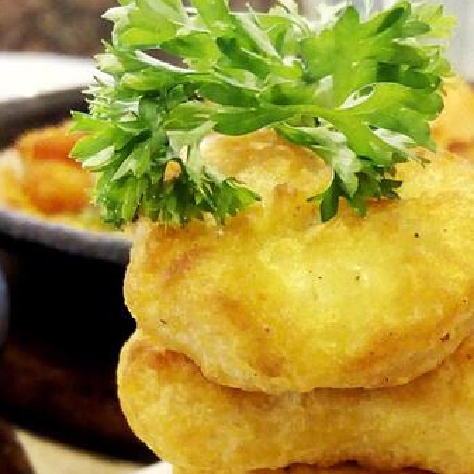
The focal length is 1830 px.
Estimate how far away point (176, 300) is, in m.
0.243
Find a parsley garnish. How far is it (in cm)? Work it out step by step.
Position in the image: (251, 90)
Edge pixels: (76, 113), (442, 79)
Size in pixels = √((442 − 76)² + (113 − 79)²) = 368 px
Real size ≈ 4.8 cm
Depth = focal length × real size ÷ size in pixels = 1830 × 4.8 ÷ 368 = 23.9 cm
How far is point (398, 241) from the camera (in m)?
0.242
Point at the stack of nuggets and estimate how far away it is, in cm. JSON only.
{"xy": [355, 398], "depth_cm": 25.4}
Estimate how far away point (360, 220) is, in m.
0.244
